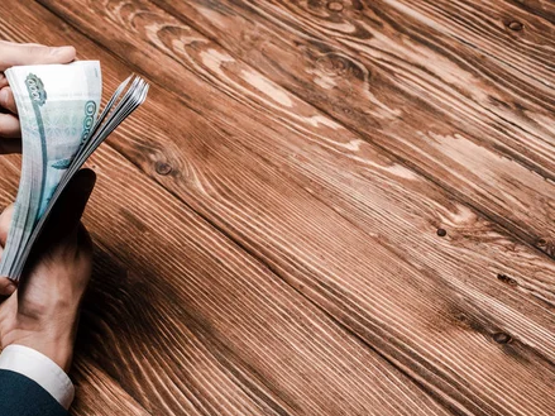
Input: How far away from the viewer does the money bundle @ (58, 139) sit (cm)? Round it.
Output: 71 centimeters.
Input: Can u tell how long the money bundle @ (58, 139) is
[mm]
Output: 152 millimeters.
